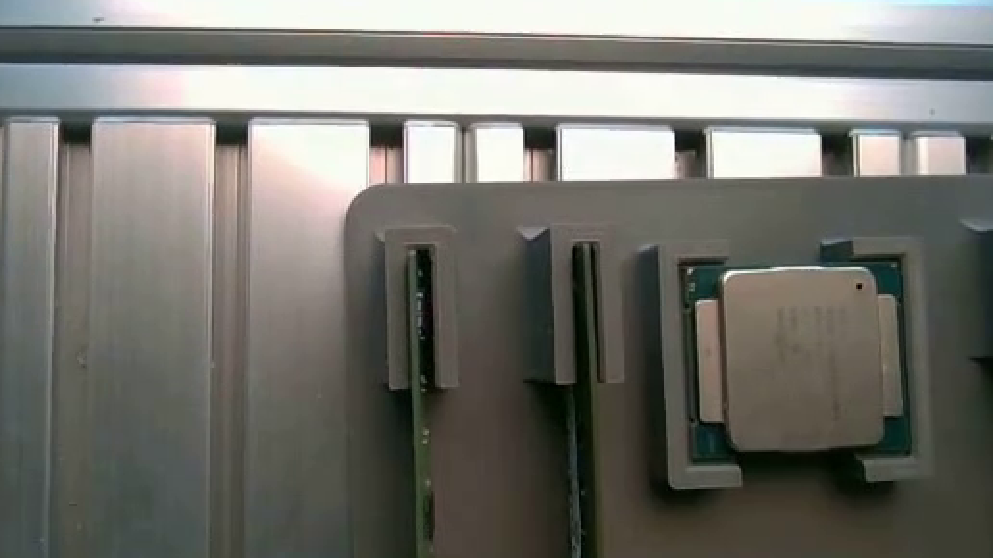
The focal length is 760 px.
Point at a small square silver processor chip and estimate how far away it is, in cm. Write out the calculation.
Location: (799, 326)
Opposite edges: (799, 267), (805, 450)
Span in the image = sqrt((805 - 799)^2 + (450 - 267)^2) = 183 px
Actual span: about 4.2 cm
Depth = focal length * actual span / span in the image = 760 * 4.2 / 183 = 17.4 cm
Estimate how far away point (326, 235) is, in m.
0.193
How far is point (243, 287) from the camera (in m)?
0.193
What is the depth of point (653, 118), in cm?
19.9
